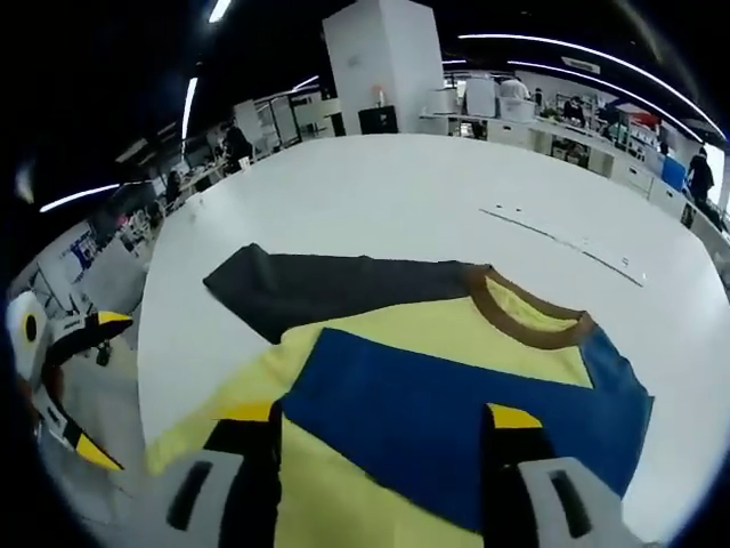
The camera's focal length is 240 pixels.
How much extra distance from the camera does the spot at pixel (408, 143) have compared with the spot at pixel (410, 258) in millimeters?
=> About 451 mm.
What is the depth value of the blue sleeve near (456, 417) in millimeters?
=> Maybe 139 mm.
Please tell me the depth of the spot at pixel (399, 178) as seen from the camera. Measure in millimeters.
=> Looks like 475 mm.
Report the depth value at the spot at pixel (337, 186). Measure in millimeters.
=> Estimated at 505 mm.
Is distance camera to the spot at pixel (380, 249) smaller than 100 mm? True or false?
=> False.
